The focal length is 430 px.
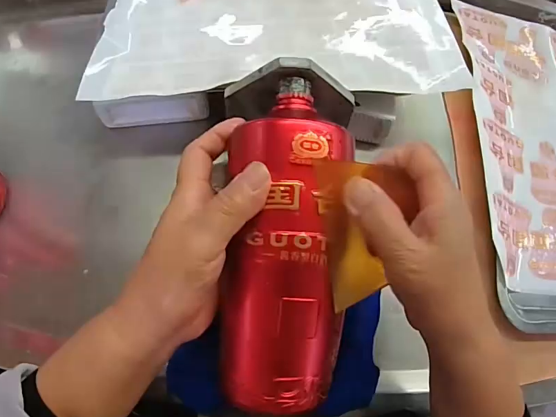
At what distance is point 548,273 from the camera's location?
14.46 inches

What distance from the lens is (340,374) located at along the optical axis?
0.970 ft

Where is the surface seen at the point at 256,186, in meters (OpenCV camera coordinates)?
(-0.012, -0.012, 0.235)

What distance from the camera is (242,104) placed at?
1.047 ft

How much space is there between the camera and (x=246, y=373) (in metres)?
0.249

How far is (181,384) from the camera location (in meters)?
0.306

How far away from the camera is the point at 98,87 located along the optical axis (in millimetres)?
331

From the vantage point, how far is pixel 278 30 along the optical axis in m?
0.374

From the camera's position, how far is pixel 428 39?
36.4 centimetres

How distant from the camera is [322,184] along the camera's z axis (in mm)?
243
